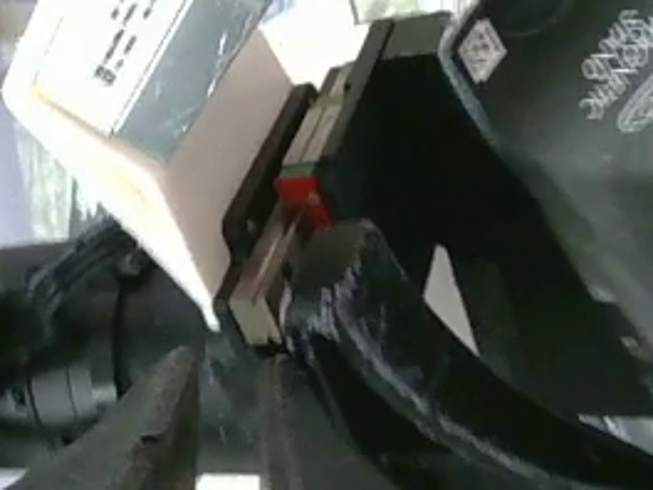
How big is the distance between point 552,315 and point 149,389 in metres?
0.109

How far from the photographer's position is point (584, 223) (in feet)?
0.430

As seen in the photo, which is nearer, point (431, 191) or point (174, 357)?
point (174, 357)

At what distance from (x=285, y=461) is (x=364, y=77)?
0.113 m

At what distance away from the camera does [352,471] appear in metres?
0.097

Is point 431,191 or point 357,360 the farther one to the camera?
point 431,191

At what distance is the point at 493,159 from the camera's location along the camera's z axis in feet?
0.671

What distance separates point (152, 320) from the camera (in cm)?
19.4

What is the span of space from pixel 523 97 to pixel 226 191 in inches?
2.33

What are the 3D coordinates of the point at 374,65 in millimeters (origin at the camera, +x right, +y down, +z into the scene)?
(9, -36, 198)

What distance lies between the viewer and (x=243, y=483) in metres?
0.523

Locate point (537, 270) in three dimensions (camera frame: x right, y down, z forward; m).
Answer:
(0.044, 0.006, 0.208)

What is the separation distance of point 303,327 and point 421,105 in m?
0.072

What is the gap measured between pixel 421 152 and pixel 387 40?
2.4 centimetres

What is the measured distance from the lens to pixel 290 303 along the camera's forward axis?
5.98 inches

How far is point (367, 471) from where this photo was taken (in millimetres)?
96

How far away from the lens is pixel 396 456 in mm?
155

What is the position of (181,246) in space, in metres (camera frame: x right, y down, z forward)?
(-0.024, 0.000, 0.159)

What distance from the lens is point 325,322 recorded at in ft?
0.482
